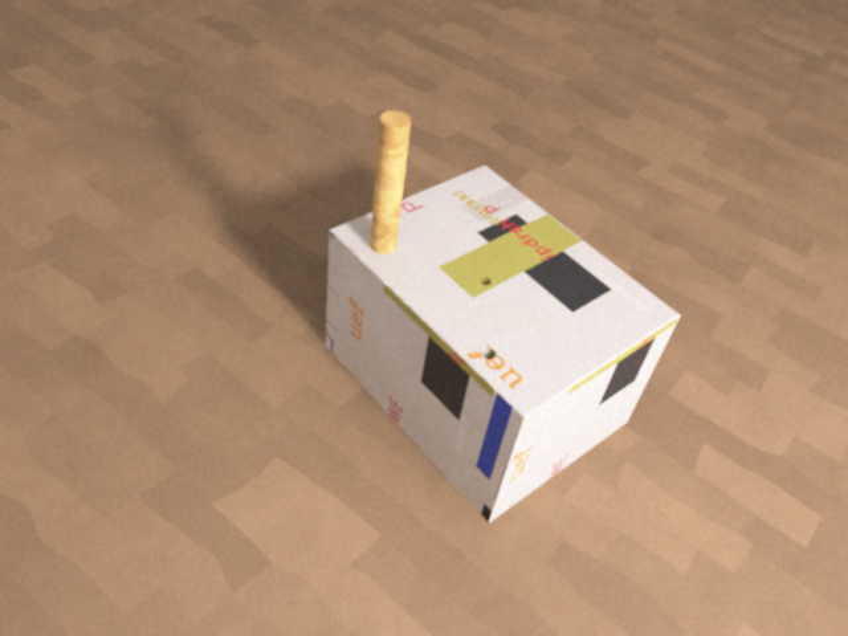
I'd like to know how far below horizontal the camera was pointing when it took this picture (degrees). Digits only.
46
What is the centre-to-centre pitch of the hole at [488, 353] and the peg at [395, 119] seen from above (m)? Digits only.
0.06
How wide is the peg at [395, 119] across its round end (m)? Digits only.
0.01
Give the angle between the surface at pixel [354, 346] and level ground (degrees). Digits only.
90
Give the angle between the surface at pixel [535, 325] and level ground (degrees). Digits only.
0
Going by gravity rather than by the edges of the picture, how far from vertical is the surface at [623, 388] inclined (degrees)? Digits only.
0
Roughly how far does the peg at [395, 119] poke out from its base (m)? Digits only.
0.05
